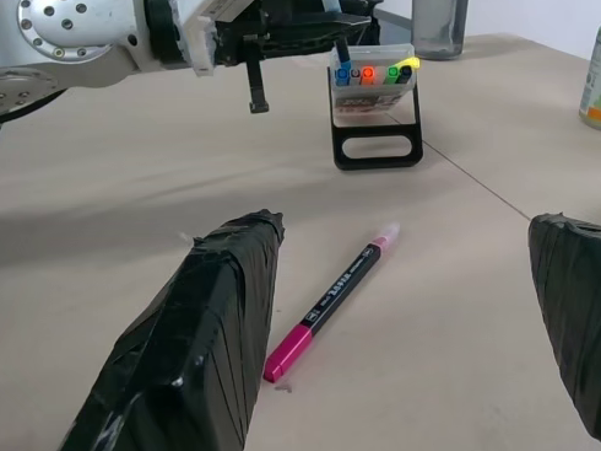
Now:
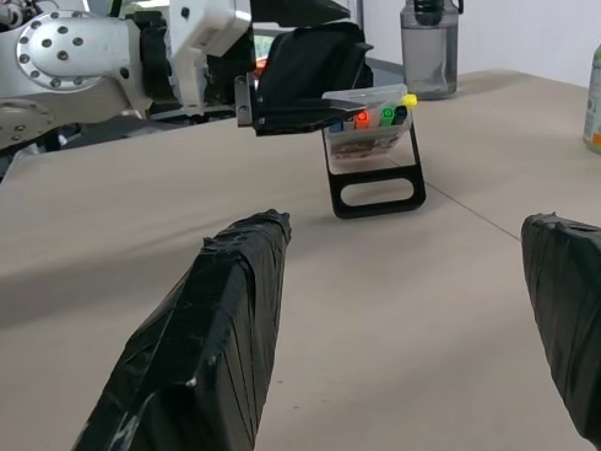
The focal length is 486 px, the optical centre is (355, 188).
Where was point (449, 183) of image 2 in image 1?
[446, 144]
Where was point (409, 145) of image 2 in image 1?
[410, 104]
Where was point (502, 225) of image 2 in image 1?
[493, 188]
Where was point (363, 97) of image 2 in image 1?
[369, 54]
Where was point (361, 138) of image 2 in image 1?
[365, 93]
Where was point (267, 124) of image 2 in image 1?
moved
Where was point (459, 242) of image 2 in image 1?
[450, 200]
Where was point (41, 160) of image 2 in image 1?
hidden
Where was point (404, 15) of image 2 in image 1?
out of view
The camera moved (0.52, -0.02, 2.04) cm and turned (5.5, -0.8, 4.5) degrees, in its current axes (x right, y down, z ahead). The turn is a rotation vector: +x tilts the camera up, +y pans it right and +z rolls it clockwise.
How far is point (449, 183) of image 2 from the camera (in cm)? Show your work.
Match in image 1: (446, 144)
Lens distortion: small
Without the rotation = (446, 144) rotated by (-5.5, 0.8, -4.5) degrees = (451, 183)
Parallax in x = 451 − 449 = 2 px, too small to triangulate
Depth by eye ≈ 43.2 cm
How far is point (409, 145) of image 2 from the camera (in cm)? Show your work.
Match in image 1: (410, 104)
Lens distortion: small
Without the rotation = (410, 104) rotated by (-5.5, 0.8, -4.5) degrees = (411, 147)
Parallax in x = 411 − 409 = 2 px, too small to triangulate
Depth by eye ≈ 42.3 cm
